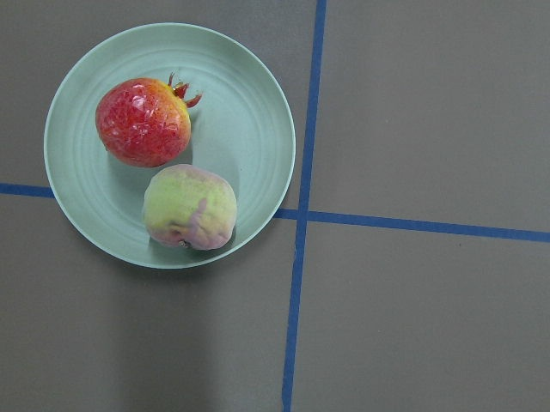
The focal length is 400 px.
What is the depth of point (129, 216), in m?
0.38
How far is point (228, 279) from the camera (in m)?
0.39
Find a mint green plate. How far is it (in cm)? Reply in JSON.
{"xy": [243, 141], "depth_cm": 38.9}
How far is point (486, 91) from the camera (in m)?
0.41
